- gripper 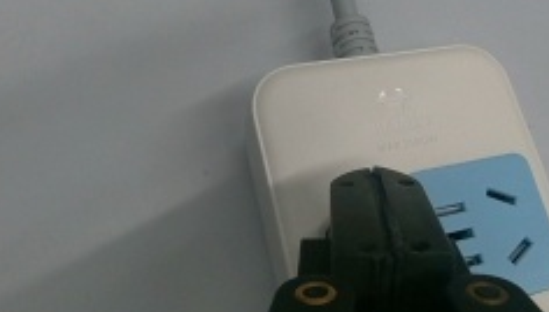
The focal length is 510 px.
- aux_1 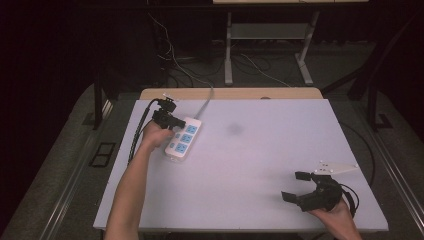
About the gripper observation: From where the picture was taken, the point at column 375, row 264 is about 75 millimeters away.
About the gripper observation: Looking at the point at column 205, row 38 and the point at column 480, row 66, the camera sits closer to the point at column 480, row 66.
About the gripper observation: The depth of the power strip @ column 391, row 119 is 122 millimeters.
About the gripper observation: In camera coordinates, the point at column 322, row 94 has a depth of 123 millimeters.
